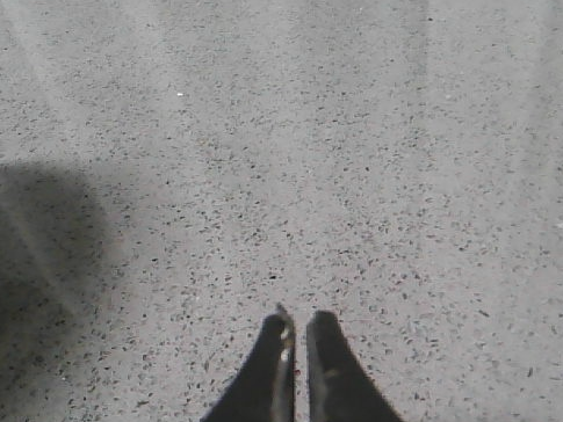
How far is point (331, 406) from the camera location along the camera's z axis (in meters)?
0.08

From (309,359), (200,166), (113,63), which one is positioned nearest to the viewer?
(309,359)

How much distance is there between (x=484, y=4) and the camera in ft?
1.41

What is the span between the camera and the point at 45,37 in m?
0.50

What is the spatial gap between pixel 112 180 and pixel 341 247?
0.14m

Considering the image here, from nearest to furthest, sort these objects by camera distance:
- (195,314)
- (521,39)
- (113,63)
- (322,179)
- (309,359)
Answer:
(309,359)
(195,314)
(322,179)
(521,39)
(113,63)

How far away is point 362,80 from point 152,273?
0.19 meters

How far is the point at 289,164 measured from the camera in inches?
12.47

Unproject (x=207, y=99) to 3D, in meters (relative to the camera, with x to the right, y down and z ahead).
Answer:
(-0.050, -0.075, 0.382)

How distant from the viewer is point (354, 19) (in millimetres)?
441

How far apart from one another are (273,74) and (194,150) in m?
0.09

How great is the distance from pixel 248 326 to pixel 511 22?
0.30m

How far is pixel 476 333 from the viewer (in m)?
0.22

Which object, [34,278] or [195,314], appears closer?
[195,314]

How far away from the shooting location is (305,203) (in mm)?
290

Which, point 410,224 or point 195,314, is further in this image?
point 410,224

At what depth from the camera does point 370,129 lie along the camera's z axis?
33.0 cm

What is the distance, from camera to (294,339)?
100 mm

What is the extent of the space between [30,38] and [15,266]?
29.2 centimetres

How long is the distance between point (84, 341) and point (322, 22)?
0.31m

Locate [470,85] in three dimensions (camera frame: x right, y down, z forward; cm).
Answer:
(11.7, -7.8, 35.0)

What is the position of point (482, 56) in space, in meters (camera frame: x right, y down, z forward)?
(0.133, -0.102, 0.373)

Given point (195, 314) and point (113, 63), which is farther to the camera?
point (113, 63)
